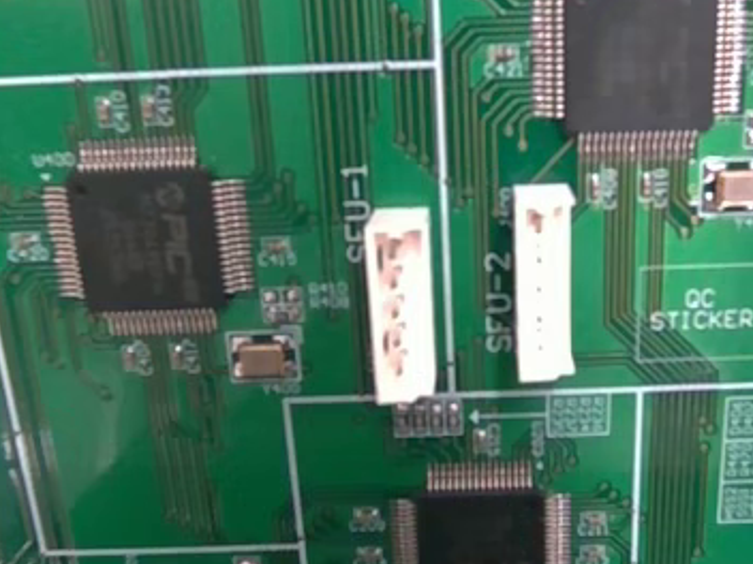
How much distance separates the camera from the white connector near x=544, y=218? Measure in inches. approx. 2.1 inches
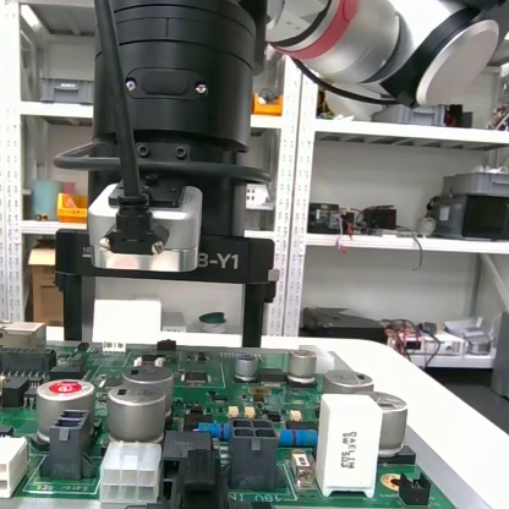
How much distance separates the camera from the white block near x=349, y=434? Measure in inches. approx. 5.7 inches
